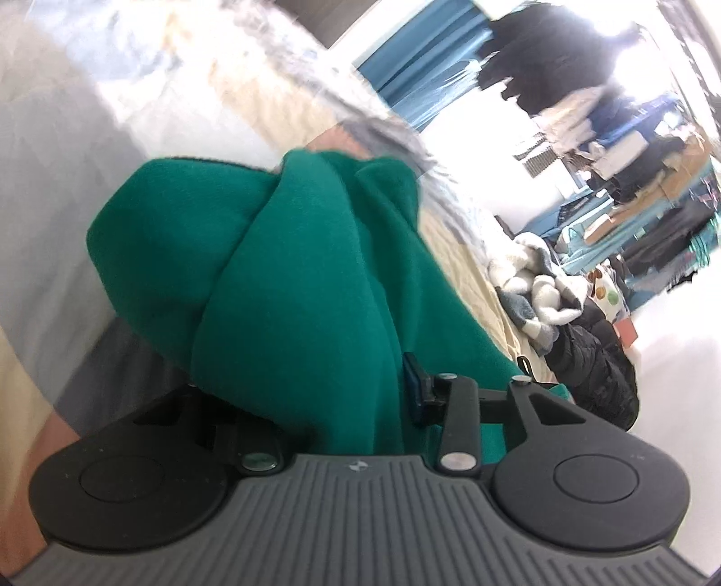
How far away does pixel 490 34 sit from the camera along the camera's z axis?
1430 millimetres

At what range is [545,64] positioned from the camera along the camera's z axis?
104.7 cm

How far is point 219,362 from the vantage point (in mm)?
70

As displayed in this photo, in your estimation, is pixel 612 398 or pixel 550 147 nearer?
pixel 612 398

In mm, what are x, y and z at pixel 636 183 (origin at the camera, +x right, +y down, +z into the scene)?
(1295, -476, 1150)

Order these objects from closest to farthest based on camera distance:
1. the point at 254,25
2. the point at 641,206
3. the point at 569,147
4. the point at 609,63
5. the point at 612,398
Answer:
1. the point at 254,25
2. the point at 612,398
3. the point at 609,63
4. the point at 641,206
5. the point at 569,147

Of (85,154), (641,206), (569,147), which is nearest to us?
(85,154)

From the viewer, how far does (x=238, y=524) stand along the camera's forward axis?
0.138 ft

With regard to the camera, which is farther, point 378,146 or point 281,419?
point 378,146

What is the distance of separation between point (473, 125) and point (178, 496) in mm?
2432

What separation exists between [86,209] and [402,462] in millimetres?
220

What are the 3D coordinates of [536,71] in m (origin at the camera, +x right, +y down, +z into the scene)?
(0.746, -0.913, 1.091)

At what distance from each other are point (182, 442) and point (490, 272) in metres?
0.67

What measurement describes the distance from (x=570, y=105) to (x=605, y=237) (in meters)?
0.71

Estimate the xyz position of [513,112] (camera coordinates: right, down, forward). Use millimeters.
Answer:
(1025, -1164, 1915)

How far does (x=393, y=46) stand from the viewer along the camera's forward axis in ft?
5.76

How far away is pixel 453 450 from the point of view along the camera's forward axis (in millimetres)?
64

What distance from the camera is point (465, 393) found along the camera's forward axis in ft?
0.30

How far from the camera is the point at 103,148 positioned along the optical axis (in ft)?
0.59

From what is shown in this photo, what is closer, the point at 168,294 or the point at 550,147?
the point at 168,294

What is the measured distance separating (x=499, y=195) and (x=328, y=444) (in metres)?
2.58

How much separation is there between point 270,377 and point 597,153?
1573mm

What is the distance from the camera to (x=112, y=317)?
0.14 meters
